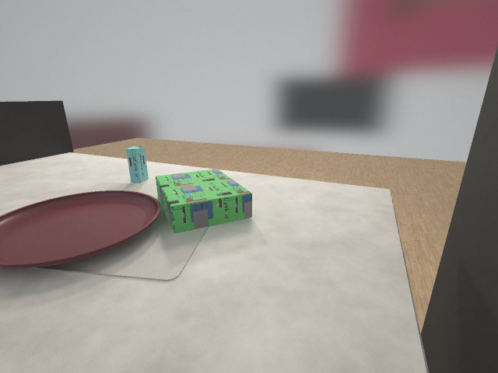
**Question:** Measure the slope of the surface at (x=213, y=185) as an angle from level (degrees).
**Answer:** 0

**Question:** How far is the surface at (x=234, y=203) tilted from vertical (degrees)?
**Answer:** 0

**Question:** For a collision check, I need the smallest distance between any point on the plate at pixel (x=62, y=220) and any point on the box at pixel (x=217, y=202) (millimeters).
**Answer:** 6

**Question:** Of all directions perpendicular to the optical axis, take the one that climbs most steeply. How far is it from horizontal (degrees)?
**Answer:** 71

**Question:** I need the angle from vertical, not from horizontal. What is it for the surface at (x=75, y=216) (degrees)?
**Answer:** 90

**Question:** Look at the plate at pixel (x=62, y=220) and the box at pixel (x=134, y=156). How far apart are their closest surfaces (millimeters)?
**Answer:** 102

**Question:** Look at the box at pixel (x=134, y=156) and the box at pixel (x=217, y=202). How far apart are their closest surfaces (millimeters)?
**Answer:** 107

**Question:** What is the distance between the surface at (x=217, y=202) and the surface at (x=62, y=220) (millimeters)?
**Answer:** 224

